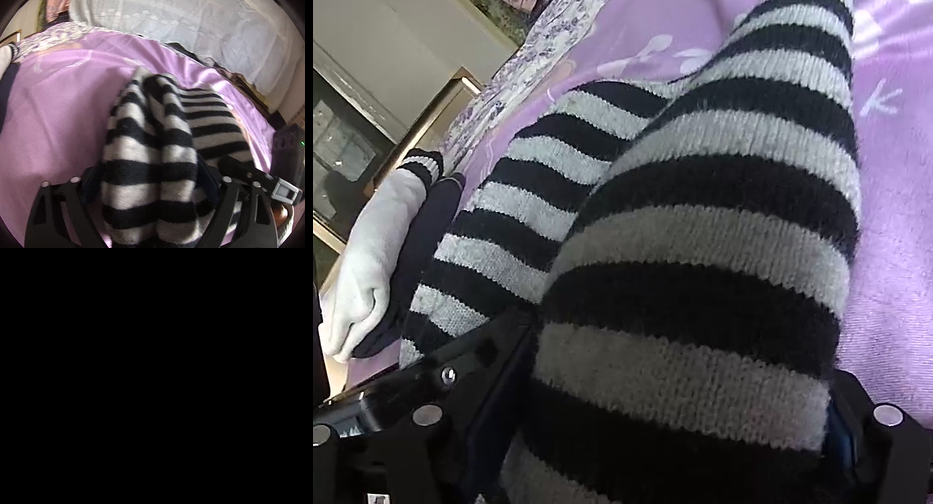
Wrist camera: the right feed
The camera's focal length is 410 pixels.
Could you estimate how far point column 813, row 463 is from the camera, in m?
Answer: Approx. 0.073 m.
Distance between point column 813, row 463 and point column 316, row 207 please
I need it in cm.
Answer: Approx. 205.3 cm.
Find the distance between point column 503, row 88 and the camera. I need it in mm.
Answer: Approx. 798 mm.
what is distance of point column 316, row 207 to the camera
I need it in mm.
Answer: Approx. 1511 mm.
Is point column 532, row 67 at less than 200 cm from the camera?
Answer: Yes.
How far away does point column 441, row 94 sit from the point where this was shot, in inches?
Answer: Approx. 59.6 in.
